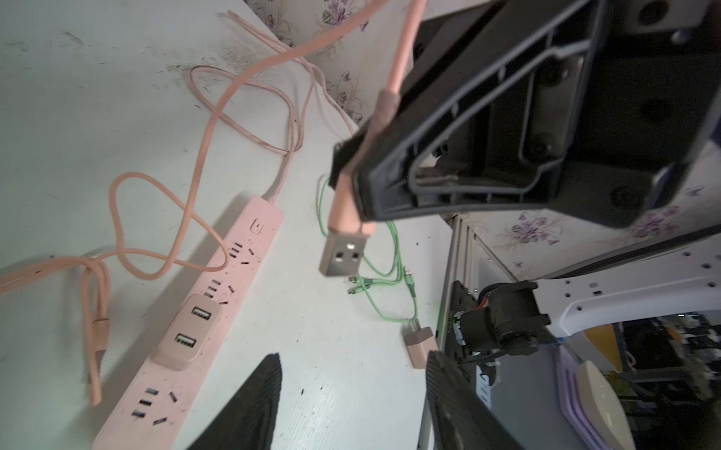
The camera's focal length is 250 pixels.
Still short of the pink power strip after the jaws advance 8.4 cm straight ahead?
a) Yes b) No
b)
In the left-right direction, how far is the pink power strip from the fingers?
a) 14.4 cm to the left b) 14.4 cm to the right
a)
